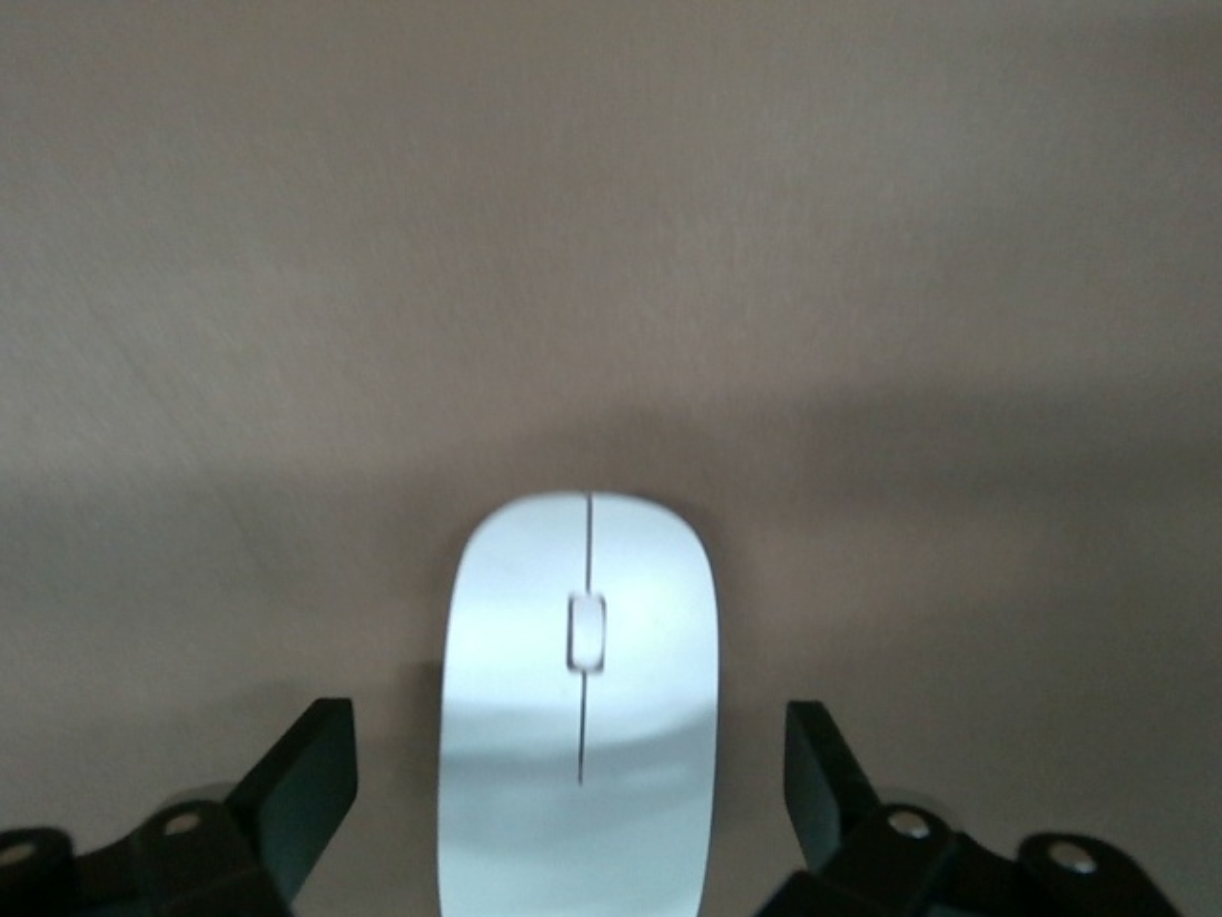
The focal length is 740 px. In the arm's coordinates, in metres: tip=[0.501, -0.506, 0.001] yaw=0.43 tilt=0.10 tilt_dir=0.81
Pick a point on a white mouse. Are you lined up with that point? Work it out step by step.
White mouse: pixel (577, 709)
Going straight down, the gripper lands at: (570, 746)
Error right in the image: about 0.001 m
Error up in the image: about 0.015 m
Image right, in the arm's axes = (cos(yaw), sin(yaw)) = (cos(0.43), sin(0.43)) = (0.909, 0.417)
Image up, in the arm's axes = (-sin(yaw), cos(yaw)) = (-0.417, 0.909)
Move = error right * image right + error up * image up = 0.001 * (0.909, 0.417) + 0.015 * (-0.417, 0.909) = (-0.005, 0.014) m
Goal = tip + move = (0.501, -0.506) + (-0.005, 0.014) = (0.496, -0.492) m
Distance to move = sqrt((-0.005)^2 + 0.014^2) = 0.015 m
Lined up (within 0.02 m)? 0.015 < 0.02, so yes
